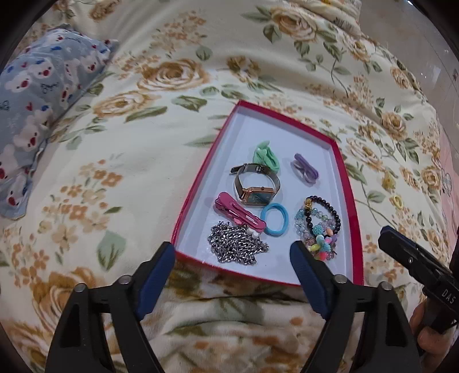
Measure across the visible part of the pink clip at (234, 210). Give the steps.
Physical span ≈ 5.8 cm
Edge pixels: (217, 197), (261, 231)
Span in the image = sqrt((261 - 217)^2 + (231 - 197)^2) = 56 px
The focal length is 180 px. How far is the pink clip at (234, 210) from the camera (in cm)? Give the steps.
Distance from the camera = focal length * physical span / span in the image = 180 * 5.8 / 56 = 18.6 cm
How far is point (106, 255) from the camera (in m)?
0.15
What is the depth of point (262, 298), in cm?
15.7
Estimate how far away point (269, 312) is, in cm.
14.0
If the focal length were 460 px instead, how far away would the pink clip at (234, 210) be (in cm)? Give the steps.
Distance from the camera = focal length * physical span / span in the image = 460 * 5.8 / 56 = 47.6 cm
